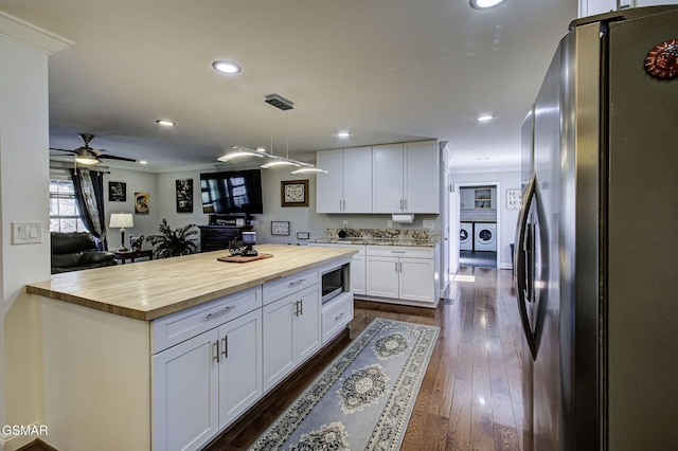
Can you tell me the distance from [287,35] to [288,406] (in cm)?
233

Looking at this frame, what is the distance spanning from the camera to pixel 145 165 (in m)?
7.14

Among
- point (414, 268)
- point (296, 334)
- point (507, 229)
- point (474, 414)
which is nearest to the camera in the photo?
point (474, 414)

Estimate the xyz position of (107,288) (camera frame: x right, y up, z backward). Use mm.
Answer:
(-1231, -335, -1698)

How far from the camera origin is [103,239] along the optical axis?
6.57m

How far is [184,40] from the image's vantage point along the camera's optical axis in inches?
75.5

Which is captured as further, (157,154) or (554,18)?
(157,154)

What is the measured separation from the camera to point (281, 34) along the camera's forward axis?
1845mm

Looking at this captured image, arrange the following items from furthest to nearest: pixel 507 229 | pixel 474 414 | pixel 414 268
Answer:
pixel 507 229
pixel 414 268
pixel 474 414

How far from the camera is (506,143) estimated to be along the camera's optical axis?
4773 mm

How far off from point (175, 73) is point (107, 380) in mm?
2057

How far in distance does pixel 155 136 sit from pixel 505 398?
16.0ft

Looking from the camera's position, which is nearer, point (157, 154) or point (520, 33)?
point (520, 33)

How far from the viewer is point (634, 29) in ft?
2.36

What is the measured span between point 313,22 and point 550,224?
156cm

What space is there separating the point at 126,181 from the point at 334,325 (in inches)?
256

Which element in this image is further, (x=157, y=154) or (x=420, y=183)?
(x=157, y=154)

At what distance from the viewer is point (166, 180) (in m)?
7.67

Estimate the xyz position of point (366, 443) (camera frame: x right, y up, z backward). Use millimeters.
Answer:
(150, -1211, -1776)

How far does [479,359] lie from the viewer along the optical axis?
9.27ft

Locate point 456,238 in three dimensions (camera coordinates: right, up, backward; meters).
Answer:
(2.64, -0.30, -7.21)

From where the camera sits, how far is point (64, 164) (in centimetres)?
604

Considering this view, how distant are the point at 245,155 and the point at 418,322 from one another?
272cm
